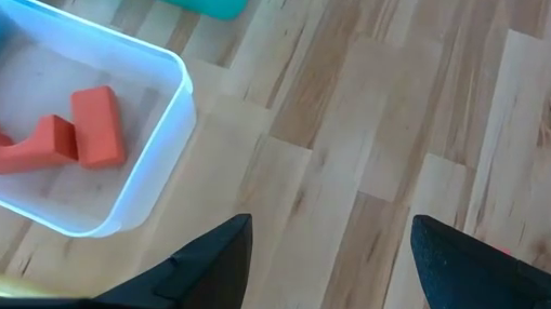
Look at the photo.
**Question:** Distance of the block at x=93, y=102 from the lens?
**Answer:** 26.2 centimetres

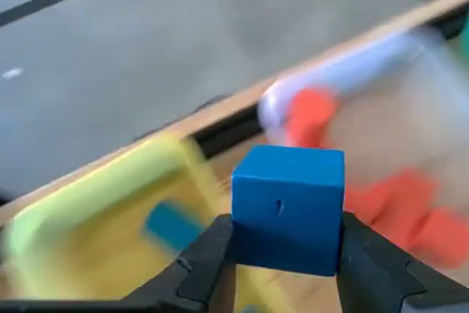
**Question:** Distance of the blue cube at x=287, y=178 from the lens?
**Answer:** 9.4 centimetres

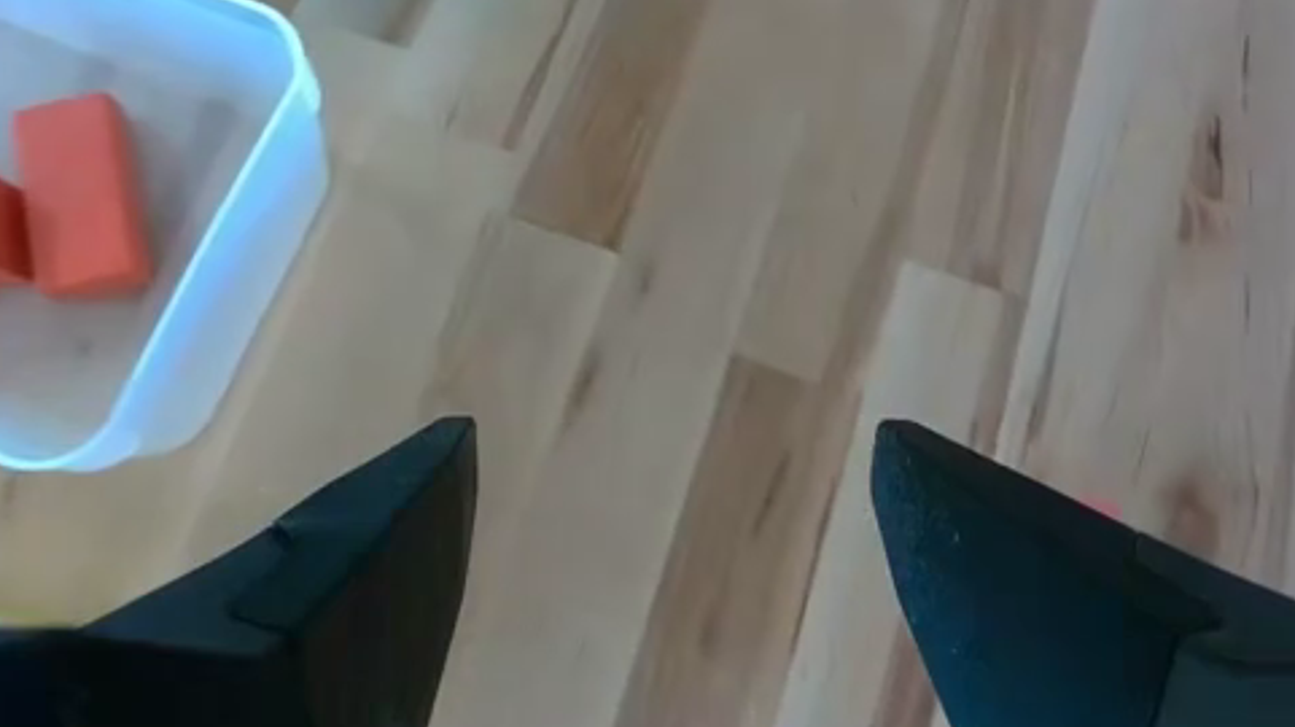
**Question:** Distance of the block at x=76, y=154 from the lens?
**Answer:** 25.9 centimetres

